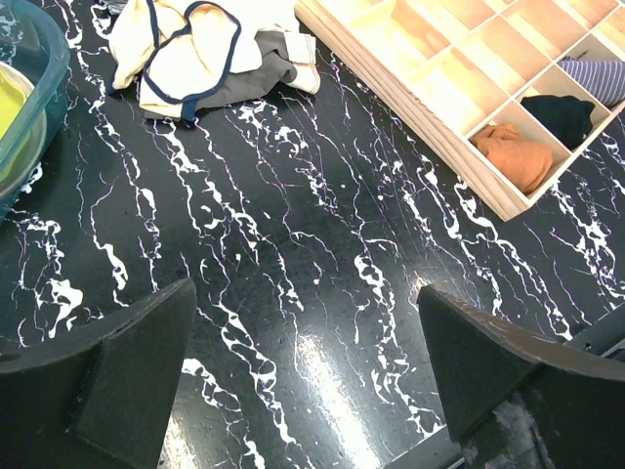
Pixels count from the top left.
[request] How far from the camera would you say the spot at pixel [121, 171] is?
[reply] Roughly 43.0cm.
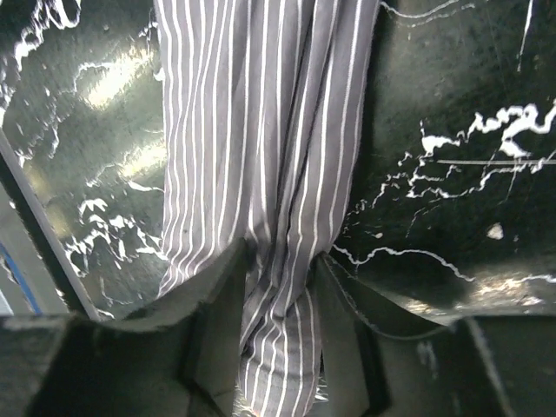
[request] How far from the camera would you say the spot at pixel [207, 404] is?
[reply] Roughly 7.8cm.
